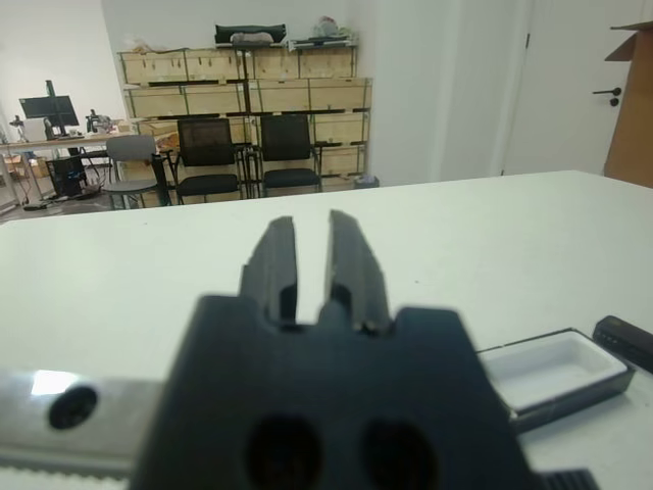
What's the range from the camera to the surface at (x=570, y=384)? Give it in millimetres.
187 millimetres
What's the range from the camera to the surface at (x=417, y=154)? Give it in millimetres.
2547 millimetres
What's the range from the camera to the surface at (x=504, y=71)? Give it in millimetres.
2176 millimetres
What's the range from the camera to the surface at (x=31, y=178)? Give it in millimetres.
3439 millimetres
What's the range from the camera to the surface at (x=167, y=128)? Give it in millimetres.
2481 millimetres
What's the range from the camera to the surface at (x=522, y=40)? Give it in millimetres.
2084 millimetres
